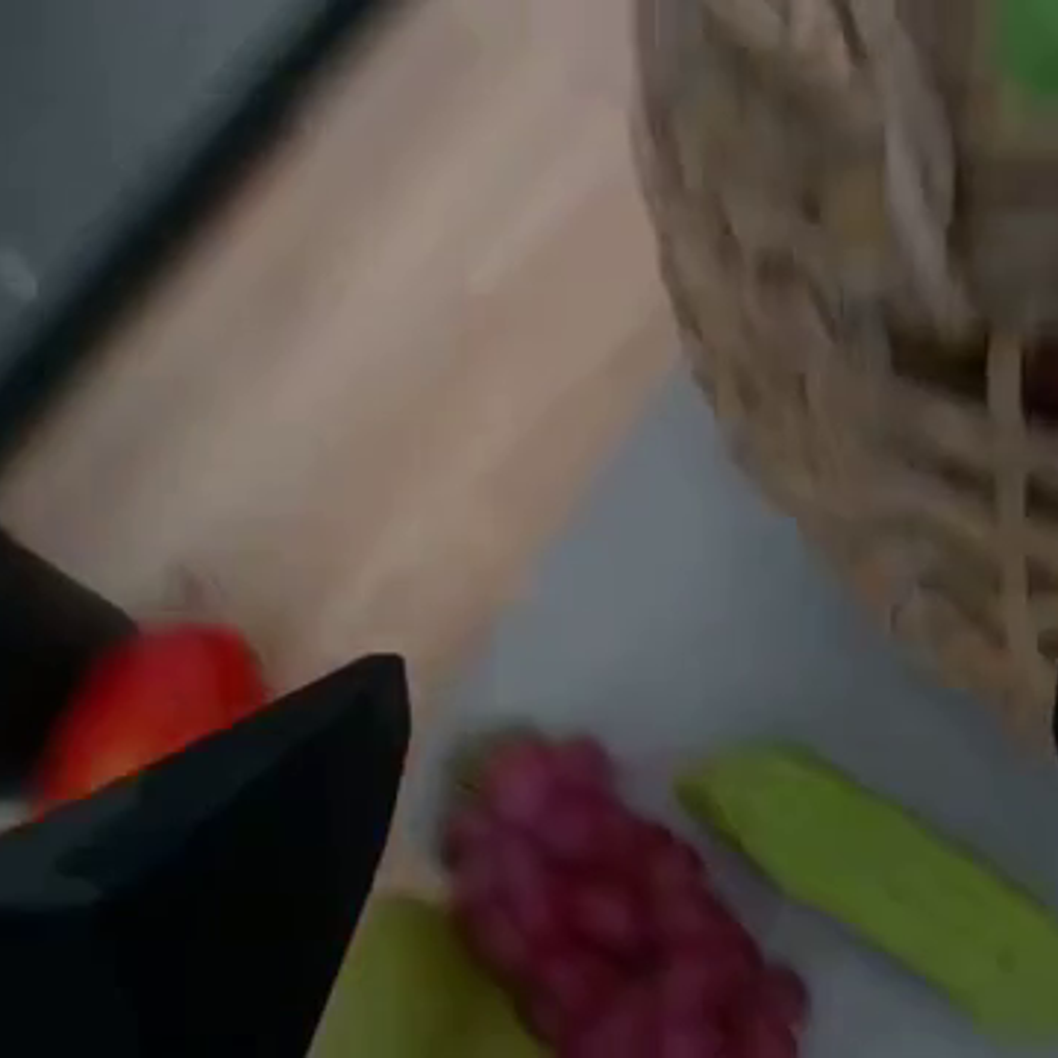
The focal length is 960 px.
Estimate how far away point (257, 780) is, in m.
0.072
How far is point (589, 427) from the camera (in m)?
0.361
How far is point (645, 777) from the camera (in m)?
0.318
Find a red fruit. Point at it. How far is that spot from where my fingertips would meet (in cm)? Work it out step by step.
Where the fingertips would meet: pixel (750, 705), depth ≈ 11.0 cm
Red fruit: pixel (174, 686), depth ≈ 31.1 cm
Forward = object depth - fingertip depth = 31.1 - 11.0 = 20.1 cm
Right of the fingertips ≈ -17.0 cm
Down from the fingertips ≈ 2.9 cm
Distance = sqrt(forward^2 + right^2 + down^2) = sqrt(20.1^2 + (-17.0)^2 + 2.9^2) = 26.5 cm
